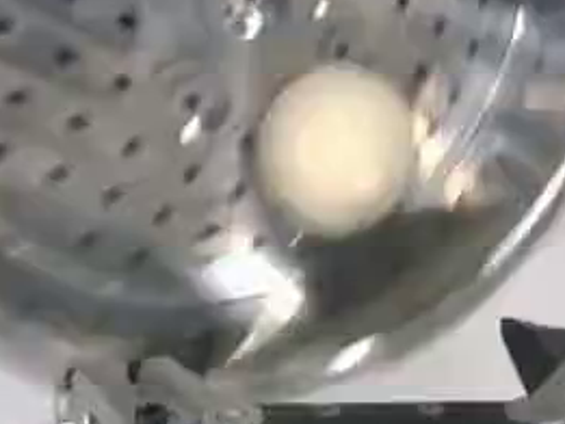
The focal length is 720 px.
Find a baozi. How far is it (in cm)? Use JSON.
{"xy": [334, 148], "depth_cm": 30.7}
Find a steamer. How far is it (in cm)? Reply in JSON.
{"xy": [63, 22], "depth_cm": 26.8}
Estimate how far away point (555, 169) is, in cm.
31.7
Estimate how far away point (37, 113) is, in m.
0.277
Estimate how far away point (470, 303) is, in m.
0.313
